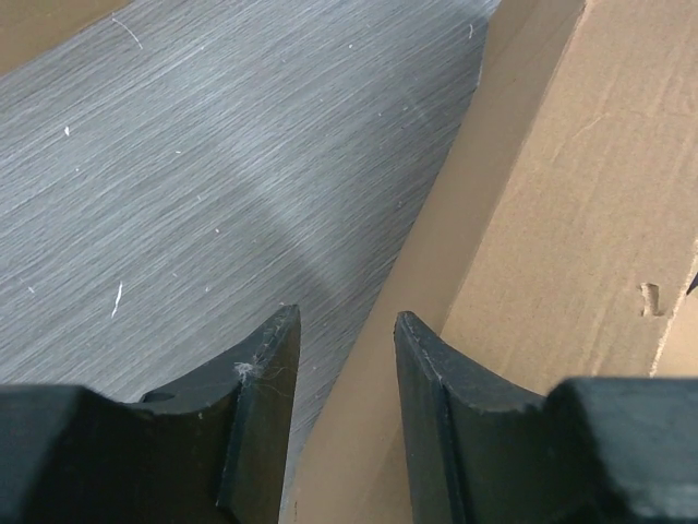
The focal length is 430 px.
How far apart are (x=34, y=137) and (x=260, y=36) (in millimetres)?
174

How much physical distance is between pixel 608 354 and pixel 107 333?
0.979 ft

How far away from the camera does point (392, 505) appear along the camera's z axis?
14.4 centimetres

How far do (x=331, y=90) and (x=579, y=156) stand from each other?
0.226 m

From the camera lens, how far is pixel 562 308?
131 mm

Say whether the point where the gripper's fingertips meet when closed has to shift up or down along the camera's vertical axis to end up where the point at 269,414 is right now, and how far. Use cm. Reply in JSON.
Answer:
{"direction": "down", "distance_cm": 1.7}

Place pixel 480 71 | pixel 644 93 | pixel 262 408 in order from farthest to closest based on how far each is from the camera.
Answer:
1. pixel 480 71
2. pixel 644 93
3. pixel 262 408

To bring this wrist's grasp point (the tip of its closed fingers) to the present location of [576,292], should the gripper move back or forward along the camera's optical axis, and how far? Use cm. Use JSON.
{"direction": "back", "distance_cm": 1.9}

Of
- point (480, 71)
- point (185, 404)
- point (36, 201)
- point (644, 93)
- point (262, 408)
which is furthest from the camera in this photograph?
point (480, 71)

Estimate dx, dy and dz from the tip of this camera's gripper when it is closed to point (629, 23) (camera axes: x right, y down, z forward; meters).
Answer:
(0.102, -0.102, 0.001)

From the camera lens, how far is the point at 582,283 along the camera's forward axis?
0.429 feet

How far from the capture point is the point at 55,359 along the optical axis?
0.288 m

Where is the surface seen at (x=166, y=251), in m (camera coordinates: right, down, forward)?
(-0.130, -0.009, 0.303)

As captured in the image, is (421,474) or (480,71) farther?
(480,71)

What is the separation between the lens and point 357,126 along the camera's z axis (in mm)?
329

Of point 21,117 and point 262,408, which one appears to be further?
point 21,117

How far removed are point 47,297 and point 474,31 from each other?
0.381 meters

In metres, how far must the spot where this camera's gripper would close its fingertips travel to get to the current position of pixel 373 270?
0.178

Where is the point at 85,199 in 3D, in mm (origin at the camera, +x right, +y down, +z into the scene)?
(-184, -45, 296)

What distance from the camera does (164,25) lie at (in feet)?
1.015

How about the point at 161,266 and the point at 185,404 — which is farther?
the point at 161,266

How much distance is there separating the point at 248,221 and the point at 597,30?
0.769 feet

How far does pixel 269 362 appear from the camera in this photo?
0.322 ft

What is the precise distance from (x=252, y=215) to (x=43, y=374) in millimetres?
178

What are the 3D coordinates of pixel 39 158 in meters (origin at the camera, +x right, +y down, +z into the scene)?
(-0.214, -0.073, 0.292)

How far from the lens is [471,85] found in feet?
1.130

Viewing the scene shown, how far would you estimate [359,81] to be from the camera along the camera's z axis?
33.0 cm
